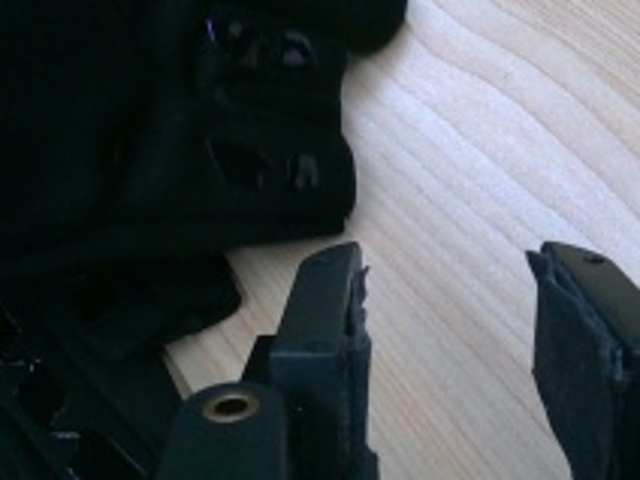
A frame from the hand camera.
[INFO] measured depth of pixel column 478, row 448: 15.8 centimeters.
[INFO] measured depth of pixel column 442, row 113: 19.4 centimeters.
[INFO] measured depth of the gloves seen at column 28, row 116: 12.6 centimeters.
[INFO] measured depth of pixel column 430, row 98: 19.7 centimeters.
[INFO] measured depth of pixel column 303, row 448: 7.5 centimeters.
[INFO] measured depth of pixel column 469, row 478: 15.5 centimeters.
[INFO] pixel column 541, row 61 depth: 19.6 centimeters.
